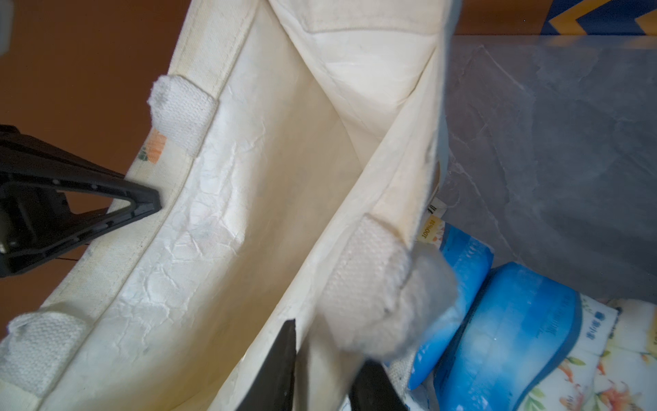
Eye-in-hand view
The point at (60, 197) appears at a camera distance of 0.157 m.
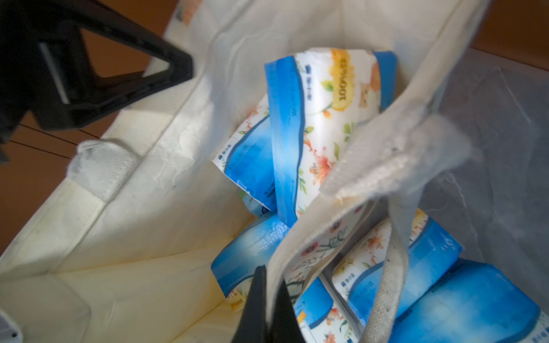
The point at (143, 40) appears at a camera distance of 0.122 m.
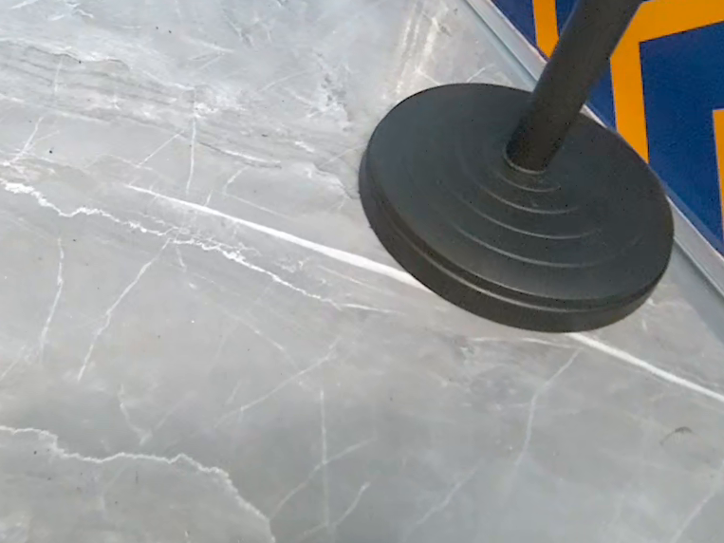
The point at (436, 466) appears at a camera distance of 0.200 m.
